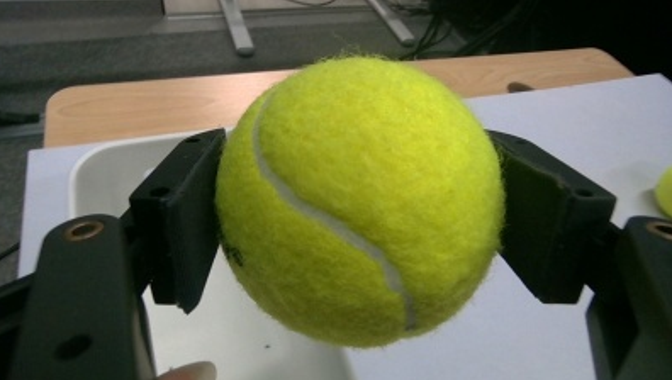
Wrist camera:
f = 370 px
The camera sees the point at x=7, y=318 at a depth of 2.4 inches.
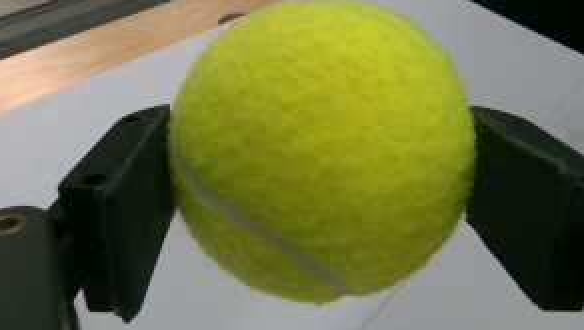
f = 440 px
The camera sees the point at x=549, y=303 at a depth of 3.2 inches.
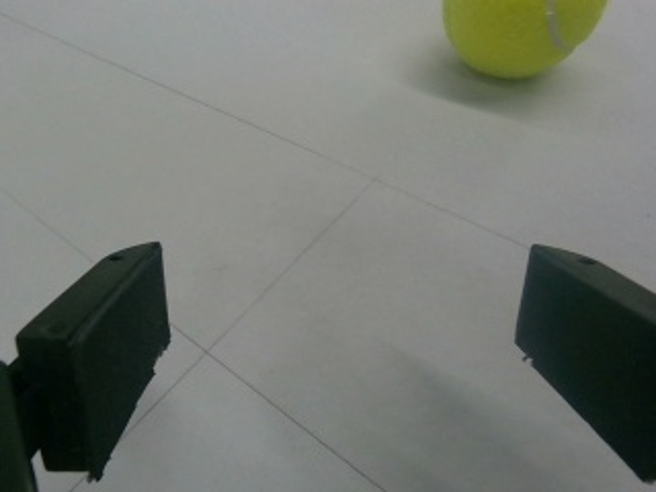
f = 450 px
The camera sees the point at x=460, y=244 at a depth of 6.2 inches.
